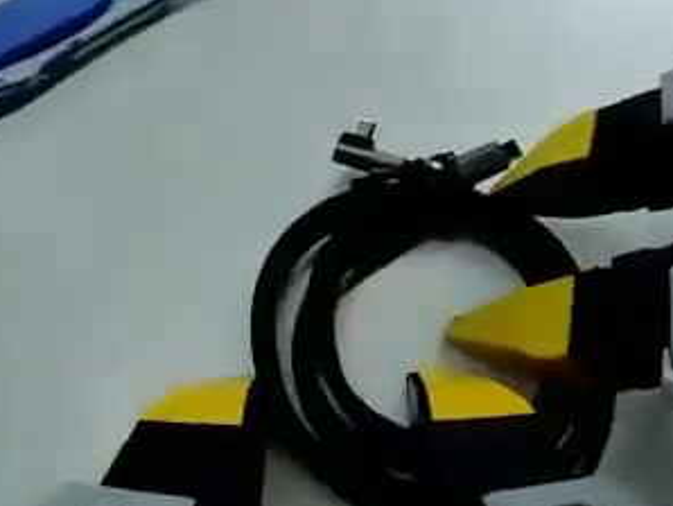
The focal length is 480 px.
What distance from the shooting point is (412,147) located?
0.578ft

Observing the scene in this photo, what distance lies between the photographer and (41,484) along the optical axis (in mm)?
113

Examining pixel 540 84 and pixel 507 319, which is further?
pixel 540 84

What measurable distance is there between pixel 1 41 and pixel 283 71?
168 millimetres

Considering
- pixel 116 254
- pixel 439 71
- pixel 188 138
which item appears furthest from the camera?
pixel 439 71

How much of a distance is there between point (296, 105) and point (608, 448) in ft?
0.56

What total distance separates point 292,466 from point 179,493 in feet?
0.19

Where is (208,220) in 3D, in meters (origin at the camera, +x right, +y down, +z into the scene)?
(-0.044, -0.011, 0.160)

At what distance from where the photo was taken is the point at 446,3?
22.9 centimetres

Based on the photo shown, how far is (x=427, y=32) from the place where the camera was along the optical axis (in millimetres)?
214

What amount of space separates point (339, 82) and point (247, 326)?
4.43 inches

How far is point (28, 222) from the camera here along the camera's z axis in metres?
0.16

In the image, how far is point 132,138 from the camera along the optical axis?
0.18 m

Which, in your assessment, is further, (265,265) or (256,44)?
(256,44)

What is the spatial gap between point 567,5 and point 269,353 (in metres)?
0.26

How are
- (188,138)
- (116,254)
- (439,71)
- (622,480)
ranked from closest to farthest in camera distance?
(622,480), (116,254), (188,138), (439,71)

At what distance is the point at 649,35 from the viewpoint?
22.4 cm

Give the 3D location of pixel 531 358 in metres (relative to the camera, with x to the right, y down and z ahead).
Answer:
(0.046, 0.026, 0.106)

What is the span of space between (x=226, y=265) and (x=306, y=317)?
35 mm

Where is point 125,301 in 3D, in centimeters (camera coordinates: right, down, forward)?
(-6.8, 1.8, 14.5)

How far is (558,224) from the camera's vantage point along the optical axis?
0.522 ft

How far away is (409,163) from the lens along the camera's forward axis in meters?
0.15

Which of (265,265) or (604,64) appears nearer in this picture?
(265,265)
